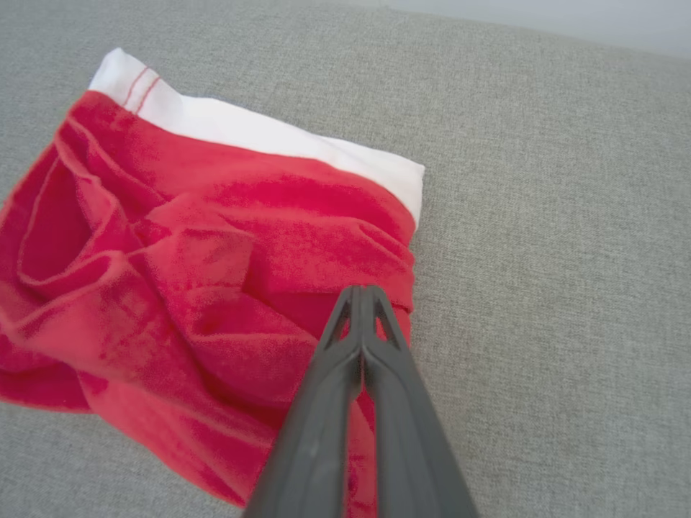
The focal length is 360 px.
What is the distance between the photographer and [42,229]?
12.2 centimetres

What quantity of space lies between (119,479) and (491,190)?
0.670 ft

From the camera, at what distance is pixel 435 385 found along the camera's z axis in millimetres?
141

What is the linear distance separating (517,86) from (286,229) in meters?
0.174

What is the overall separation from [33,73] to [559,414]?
345 millimetres

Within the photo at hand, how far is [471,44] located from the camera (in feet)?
0.730

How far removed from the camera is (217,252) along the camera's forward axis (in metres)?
0.109

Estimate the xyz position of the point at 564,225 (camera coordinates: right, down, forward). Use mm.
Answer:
(107, -16, 163)

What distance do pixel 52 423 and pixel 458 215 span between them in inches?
7.74

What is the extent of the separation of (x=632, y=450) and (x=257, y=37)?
29.7 cm

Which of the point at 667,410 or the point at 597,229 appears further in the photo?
the point at 597,229

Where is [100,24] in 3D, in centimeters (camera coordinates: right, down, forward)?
(-16.8, -16.1, 24.4)

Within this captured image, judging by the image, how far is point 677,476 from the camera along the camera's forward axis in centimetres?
12.4

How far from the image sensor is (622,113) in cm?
19.2

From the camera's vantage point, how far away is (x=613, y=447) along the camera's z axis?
129 mm

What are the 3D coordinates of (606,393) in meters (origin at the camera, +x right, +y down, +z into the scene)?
(0.108, 0.056, 0.136)

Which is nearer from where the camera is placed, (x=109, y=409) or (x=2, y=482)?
(x=109, y=409)

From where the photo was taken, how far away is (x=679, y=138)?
184 mm

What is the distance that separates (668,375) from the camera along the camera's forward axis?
136 mm

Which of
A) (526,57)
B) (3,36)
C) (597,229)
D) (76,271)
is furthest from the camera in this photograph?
(3,36)

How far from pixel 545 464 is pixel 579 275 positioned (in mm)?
82

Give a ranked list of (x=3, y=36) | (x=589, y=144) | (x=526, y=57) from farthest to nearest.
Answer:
(x=3, y=36), (x=526, y=57), (x=589, y=144)

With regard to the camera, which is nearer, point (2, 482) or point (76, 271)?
point (76, 271)
